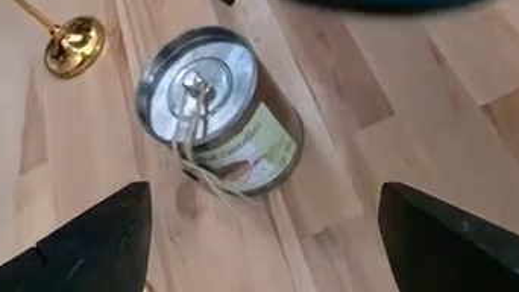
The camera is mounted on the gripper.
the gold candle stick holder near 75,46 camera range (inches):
18.1
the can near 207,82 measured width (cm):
6.5
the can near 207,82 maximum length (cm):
10.9
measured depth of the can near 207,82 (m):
0.271
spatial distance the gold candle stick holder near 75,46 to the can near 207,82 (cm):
23.6
